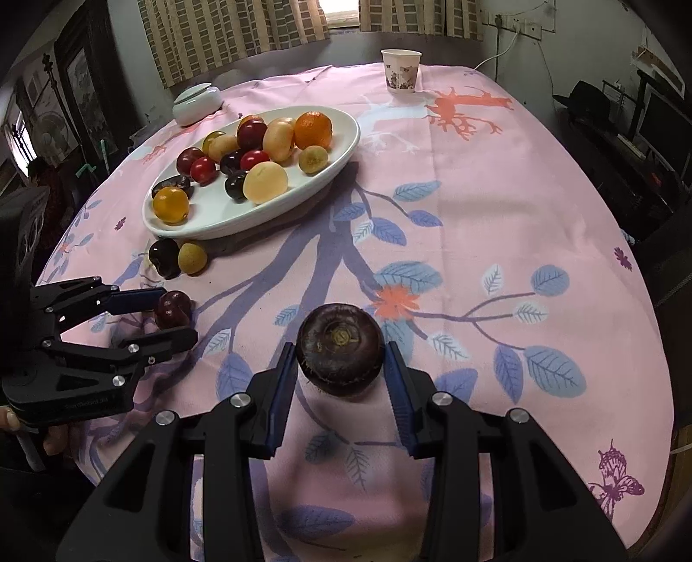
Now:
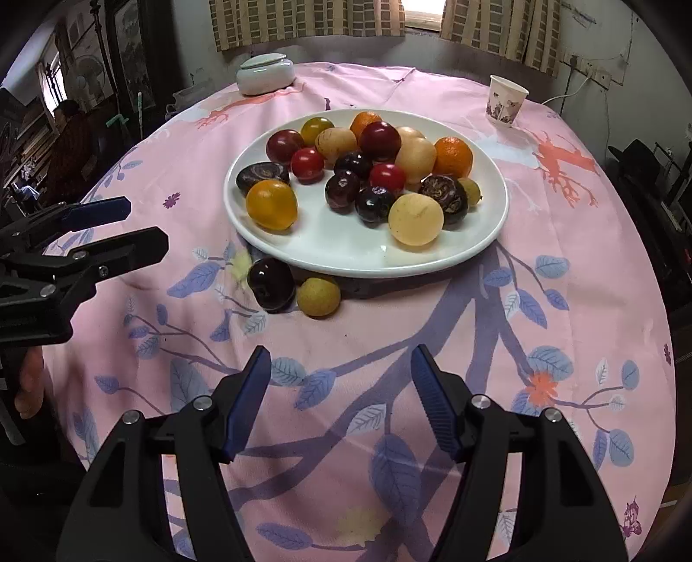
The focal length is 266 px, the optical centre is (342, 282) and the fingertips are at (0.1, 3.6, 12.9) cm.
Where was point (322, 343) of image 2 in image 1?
[194, 291]
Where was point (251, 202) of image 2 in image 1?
[154, 206]
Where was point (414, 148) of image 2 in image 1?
[272, 131]
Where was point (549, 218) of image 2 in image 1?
[429, 154]
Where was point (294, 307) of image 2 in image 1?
[181, 271]
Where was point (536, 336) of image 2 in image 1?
[390, 254]
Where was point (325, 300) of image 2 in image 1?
[189, 257]
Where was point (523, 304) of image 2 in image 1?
[376, 230]
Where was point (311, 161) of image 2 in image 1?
[204, 166]
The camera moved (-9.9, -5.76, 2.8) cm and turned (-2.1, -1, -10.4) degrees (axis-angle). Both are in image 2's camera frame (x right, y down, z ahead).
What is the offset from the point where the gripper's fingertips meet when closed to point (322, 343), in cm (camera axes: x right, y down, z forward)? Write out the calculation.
Same point in image 1: (194, 291)
Lens distortion: too large to triangulate
Estimated depth ≈ 16.0 cm
Right of the camera = (x − centre x) × depth / focal length = (322 − 342) × 16.0 / 266 = -1.2 cm
Down from the camera = (y − centre y) × depth / focal length = (343 − 282) × 16.0 / 266 = 3.7 cm
From the fingertips = (right, down, depth) − fingertips = (-1.2, 3.7, 16.0) − (0.1, 3.6, 12.9) = (-1.3, 0.1, 3.1) cm
If I closed now, would that point be between the fingertips? no
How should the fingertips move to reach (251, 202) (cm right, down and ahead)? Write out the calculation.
Same point in image 1: (154, 206)
Lens distortion: too large to triangulate
Estimated depth ≈ 18.3 cm
Right of the camera ≈ -6.7 cm
Down from the camera ≈ -6.0 cm
From the fingertips = (right, down, depth) − fingertips = (-6.7, -6.0, 18.3) − (0.1, 3.6, 12.9) = (-6.8, -9.6, 5.4) cm
If I closed now, would that point be between the fingertips? no
